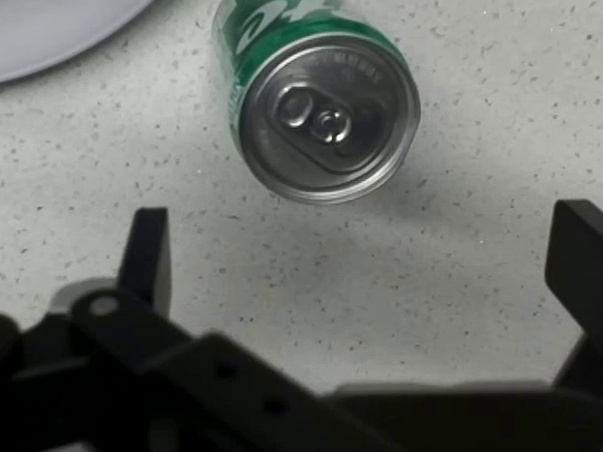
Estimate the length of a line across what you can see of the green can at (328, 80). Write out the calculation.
True span ≈ 5.1 cm
Edge pixels: (229, 98), (408, 67)
Apparent span = √((408 − 229)² + (98 − 67)²) = 182 px
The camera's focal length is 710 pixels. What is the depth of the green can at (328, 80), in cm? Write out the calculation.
Depth = focal length × true span ÷ apparent span = 710 × 5.1 ÷ 182 = 19.9 cm
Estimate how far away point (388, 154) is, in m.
0.208
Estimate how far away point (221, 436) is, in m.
0.085
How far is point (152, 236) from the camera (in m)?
0.141
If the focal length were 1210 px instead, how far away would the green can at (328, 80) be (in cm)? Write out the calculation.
Depth = focal length × true span ÷ apparent span = 1210 × 5.1 ÷ 182 = 33.9 cm
